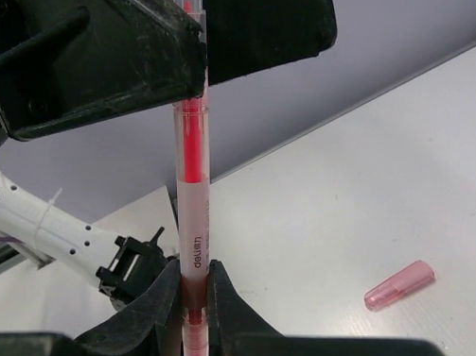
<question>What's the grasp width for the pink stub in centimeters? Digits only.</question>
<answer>2.6</answer>
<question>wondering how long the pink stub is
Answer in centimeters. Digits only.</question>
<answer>8.5</answer>
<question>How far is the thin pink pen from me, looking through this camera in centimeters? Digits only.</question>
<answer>11.5</answer>
